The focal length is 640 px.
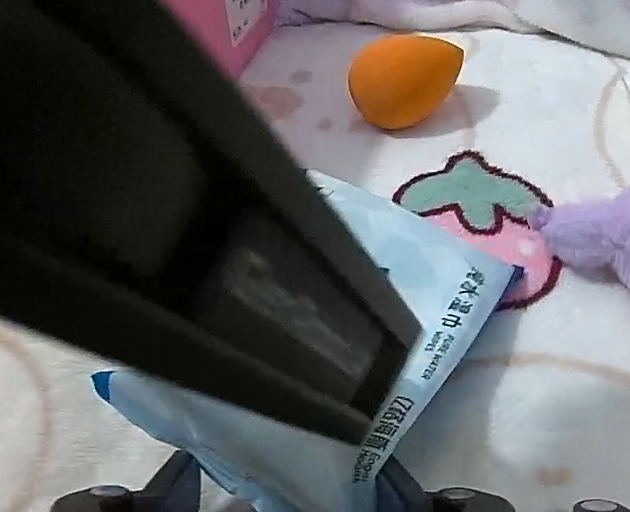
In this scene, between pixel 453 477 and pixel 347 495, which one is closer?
pixel 347 495

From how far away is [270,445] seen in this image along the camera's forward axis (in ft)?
0.401

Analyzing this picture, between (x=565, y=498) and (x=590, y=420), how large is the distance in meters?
0.027

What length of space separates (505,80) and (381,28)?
0.088 m

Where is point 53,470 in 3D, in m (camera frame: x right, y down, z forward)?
(-0.077, 0.062, 0.170)

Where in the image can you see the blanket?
[543, 439]

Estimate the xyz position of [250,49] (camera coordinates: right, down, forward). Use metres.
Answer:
(-0.034, -0.113, 0.338)

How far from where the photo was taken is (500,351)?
190 millimetres

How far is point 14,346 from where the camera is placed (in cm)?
20.6

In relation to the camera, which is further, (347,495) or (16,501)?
(16,501)

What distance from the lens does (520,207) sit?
9.35 inches

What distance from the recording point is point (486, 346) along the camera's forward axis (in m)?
0.192

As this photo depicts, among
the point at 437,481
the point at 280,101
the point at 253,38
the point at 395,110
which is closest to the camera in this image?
the point at 437,481

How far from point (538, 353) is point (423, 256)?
5.0cm

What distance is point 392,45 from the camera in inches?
10.56

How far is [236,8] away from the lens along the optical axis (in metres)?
0.309

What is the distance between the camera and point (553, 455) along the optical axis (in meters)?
0.162

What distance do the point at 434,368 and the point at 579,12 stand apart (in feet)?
0.813
